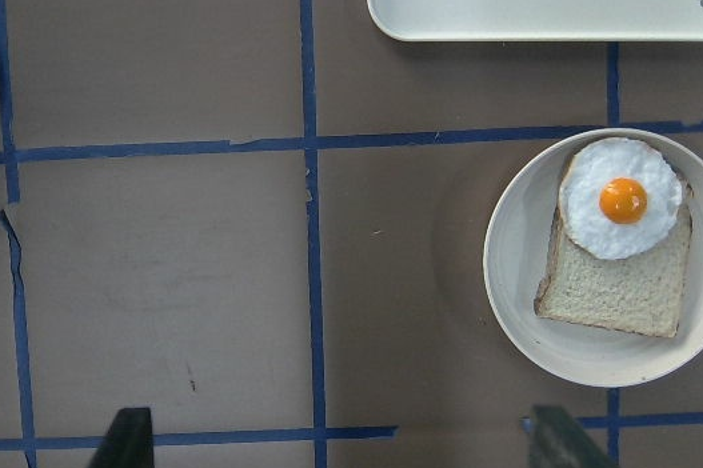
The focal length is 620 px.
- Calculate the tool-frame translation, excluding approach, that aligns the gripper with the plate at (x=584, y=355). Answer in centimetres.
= right 22.4 / down 10.0
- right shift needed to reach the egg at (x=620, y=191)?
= Yes
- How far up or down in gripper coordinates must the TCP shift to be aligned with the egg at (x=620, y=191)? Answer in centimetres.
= up 3.3
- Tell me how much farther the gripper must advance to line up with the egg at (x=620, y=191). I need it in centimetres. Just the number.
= 30.2
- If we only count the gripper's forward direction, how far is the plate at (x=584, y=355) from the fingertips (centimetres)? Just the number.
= 32.2
